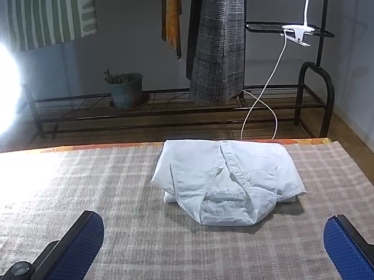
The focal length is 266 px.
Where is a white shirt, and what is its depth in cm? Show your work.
Location: (229, 181)
Edges: (151, 182), (304, 185)
Span in pixels = sqrt((304 - 151)**2 + (185 - 182)**2) = 153 px
Actual span ~ 31.3 cm
Distance = focal length * actual span / span in pixels = 266 * 31.3 / 153 = 54.4 cm
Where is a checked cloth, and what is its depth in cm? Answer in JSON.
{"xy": [165, 268], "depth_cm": 37.9}
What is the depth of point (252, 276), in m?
0.371
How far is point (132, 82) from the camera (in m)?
1.046
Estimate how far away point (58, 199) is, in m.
0.500
